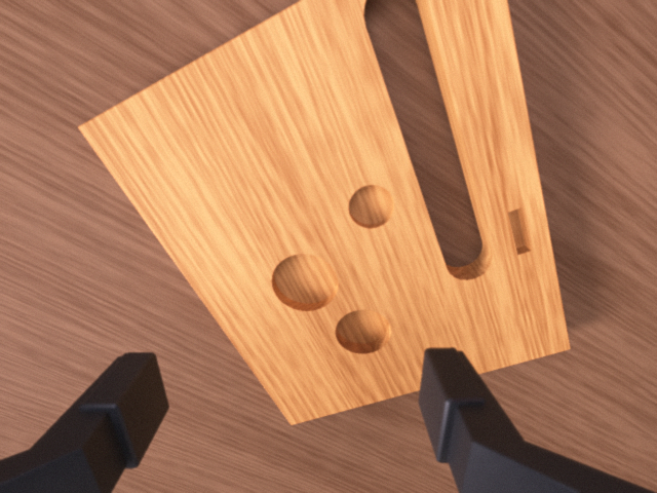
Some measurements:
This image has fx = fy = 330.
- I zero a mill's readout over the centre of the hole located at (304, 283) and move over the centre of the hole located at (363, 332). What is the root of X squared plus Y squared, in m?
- 0.042 m
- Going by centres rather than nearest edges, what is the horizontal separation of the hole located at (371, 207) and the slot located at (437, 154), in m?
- 0.034 m
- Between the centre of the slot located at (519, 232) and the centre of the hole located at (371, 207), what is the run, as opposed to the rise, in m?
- 0.067 m
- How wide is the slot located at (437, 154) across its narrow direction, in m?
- 0.021 m
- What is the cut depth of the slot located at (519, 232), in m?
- 0.005 m
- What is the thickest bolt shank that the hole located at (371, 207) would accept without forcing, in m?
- 0.020 m
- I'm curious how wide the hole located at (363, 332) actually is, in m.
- 0.029 m
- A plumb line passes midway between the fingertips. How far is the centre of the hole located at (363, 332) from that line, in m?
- 0.050 m
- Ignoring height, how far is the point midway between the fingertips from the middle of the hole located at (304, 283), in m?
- 0.014 m
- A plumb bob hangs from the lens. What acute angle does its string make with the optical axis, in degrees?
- 25°
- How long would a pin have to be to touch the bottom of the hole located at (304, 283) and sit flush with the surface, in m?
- 0.007 m
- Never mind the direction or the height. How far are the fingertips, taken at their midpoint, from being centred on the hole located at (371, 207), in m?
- 0.037 m
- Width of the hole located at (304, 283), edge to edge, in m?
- 0.033 m
